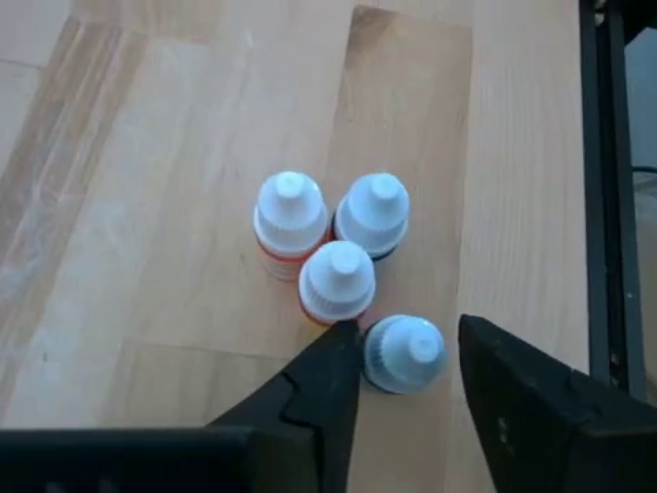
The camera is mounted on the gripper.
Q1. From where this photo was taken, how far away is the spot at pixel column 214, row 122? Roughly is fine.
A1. 0.15 m.

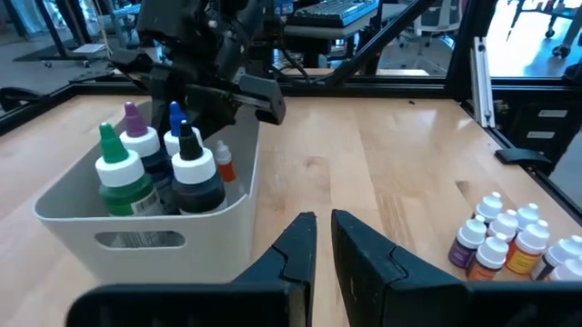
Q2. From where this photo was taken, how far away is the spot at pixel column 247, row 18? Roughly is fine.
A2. 0.30 m.

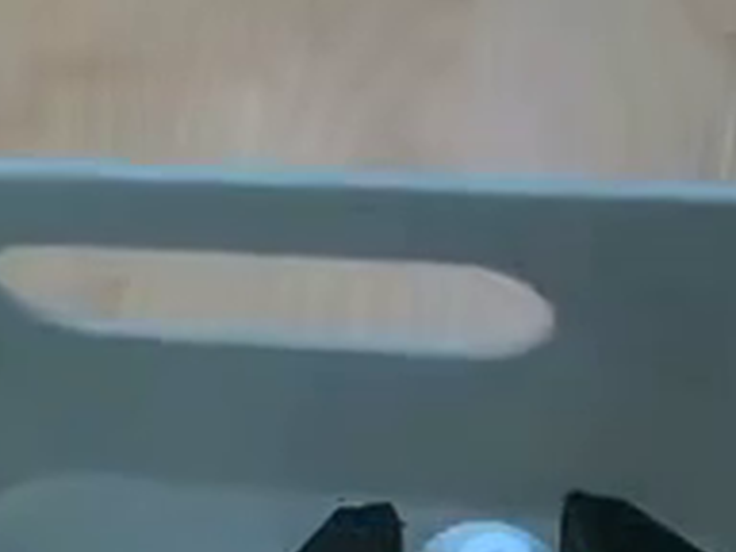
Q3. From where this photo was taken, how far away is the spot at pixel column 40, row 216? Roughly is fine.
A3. 0.11 m.

